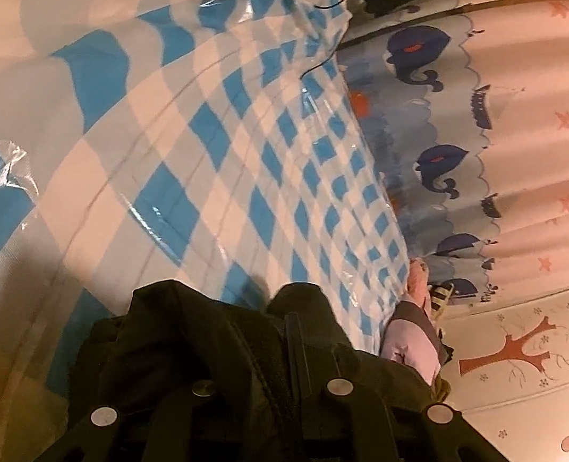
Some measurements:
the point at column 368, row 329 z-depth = 718 mm
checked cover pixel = column 214, row 150
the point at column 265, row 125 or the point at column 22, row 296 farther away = The point at column 265, row 125
